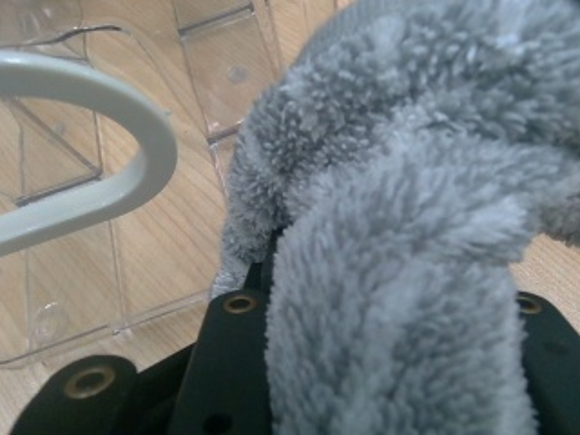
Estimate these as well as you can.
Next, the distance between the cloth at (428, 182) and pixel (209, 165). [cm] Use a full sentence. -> The distance separating the cloth at (428, 182) and pixel (209, 165) is roughly 15.0 centimetres.
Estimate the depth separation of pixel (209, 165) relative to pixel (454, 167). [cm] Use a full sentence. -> The depth offset of pixel (209, 165) relative to pixel (454, 167) is 13.5 centimetres.
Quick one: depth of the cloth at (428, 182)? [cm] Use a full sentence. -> The estimated depth of the cloth at (428, 182) from the camera is 6.2 centimetres.
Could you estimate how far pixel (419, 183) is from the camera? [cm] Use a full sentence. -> Measured from the camera, pixel (419, 183) is 6.2 centimetres away.
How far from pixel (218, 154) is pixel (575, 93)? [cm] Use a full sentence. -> The Euclidean distance from pixel (575, 93) to pixel (218, 154) measures 16.2 centimetres.
